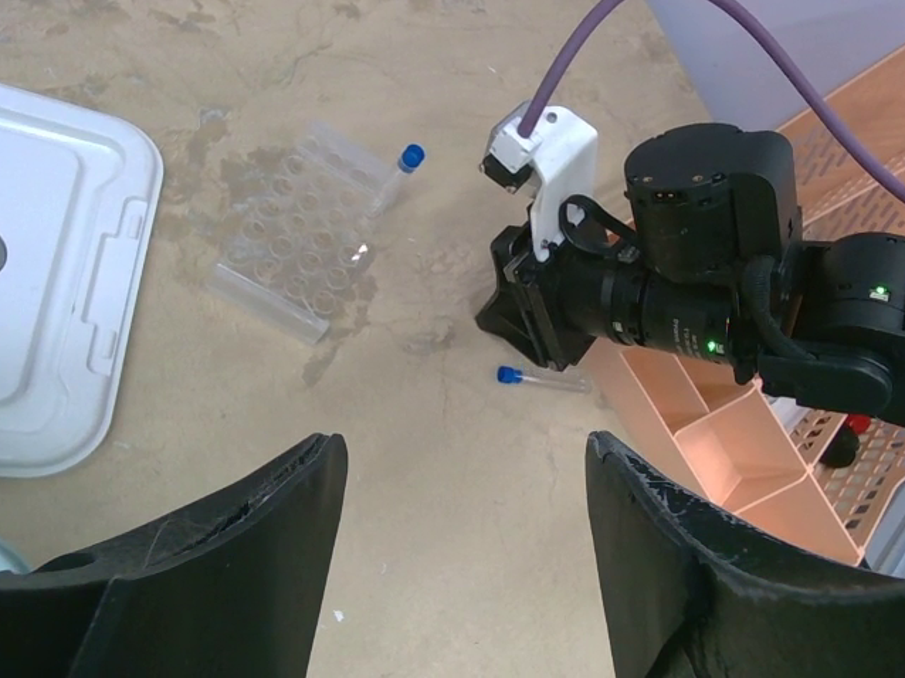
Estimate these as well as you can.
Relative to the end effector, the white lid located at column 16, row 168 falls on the left.
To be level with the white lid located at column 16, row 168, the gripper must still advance 0.212 metres.
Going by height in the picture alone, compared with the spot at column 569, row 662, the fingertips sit higher.
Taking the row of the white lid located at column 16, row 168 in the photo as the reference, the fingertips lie below it.
